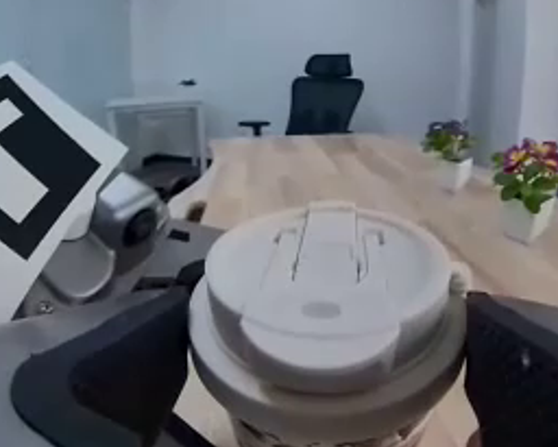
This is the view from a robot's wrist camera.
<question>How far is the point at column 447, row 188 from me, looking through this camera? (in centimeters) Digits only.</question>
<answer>63.8</answer>
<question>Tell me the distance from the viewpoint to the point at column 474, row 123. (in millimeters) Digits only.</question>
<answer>1922</answer>
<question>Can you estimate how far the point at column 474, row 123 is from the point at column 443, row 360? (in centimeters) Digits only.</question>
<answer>234.8</answer>
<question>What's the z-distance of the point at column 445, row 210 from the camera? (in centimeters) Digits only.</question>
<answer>55.6</answer>
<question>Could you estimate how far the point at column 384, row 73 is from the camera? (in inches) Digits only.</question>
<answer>91.6</answer>
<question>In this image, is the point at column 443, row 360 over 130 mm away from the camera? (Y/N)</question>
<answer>N.</answer>
